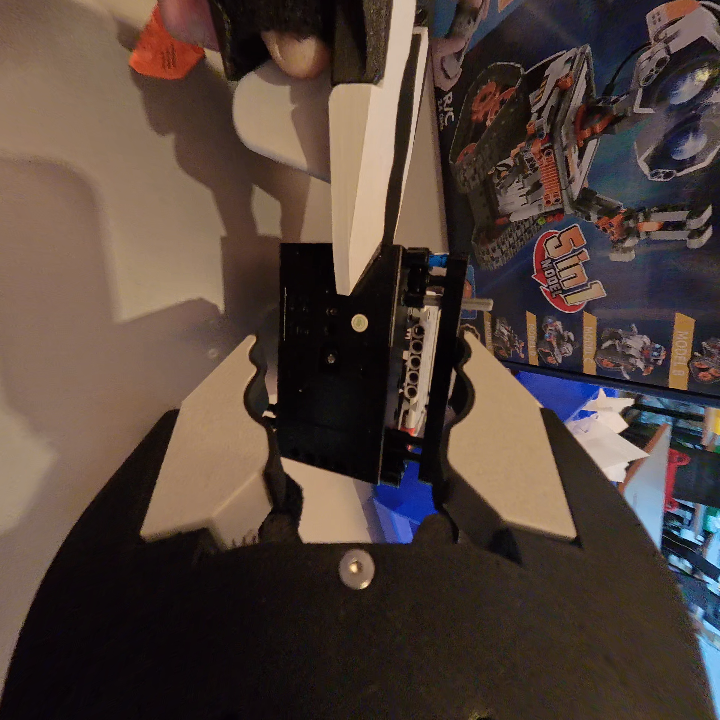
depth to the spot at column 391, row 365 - 12.6 centimetres
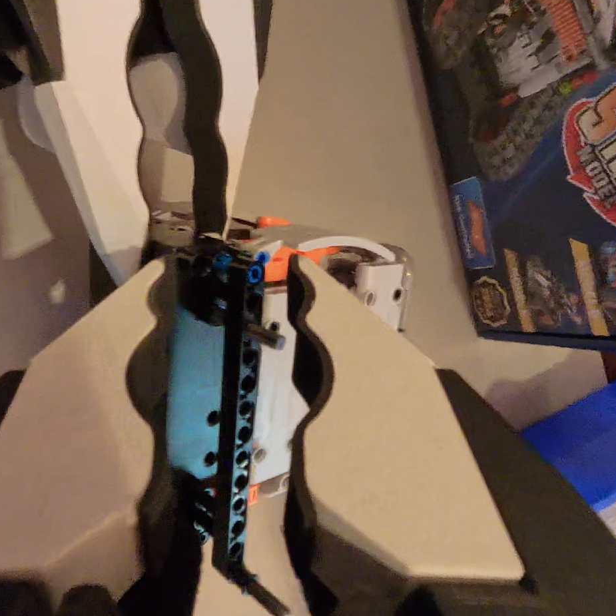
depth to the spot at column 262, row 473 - 18.6 centimetres
